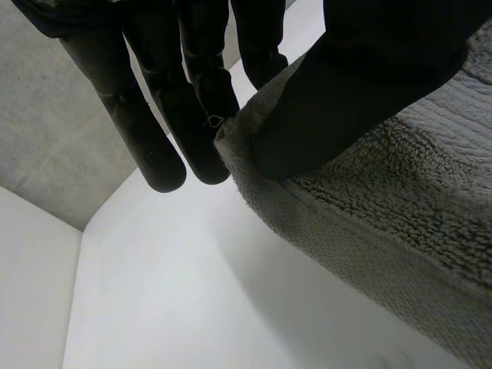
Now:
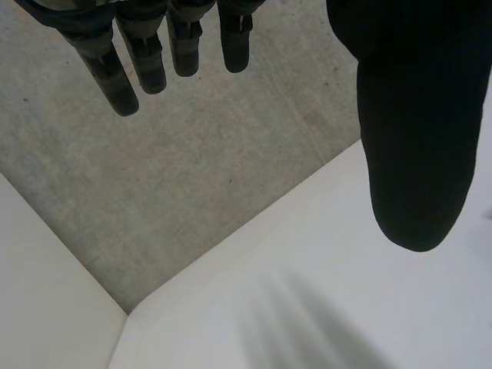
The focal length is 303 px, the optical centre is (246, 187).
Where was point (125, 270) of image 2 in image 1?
[64, 187]
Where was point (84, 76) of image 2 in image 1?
out of view
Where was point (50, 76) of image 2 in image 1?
out of view
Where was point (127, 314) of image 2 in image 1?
[81, 231]
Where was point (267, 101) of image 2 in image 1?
out of view
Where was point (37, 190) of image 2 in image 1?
out of view
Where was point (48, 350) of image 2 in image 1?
out of view
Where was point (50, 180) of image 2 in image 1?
out of view
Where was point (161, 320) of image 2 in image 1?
[119, 225]
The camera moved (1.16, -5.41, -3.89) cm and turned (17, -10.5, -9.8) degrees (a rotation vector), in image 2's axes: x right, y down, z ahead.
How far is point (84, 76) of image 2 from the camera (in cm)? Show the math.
Same point in image 1: out of view, so can't triangulate
Estimated depth ≈ 59.9 cm
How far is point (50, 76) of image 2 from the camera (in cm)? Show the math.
Same point in image 1: out of view, so can't triangulate
Estimated depth ≈ 58.8 cm
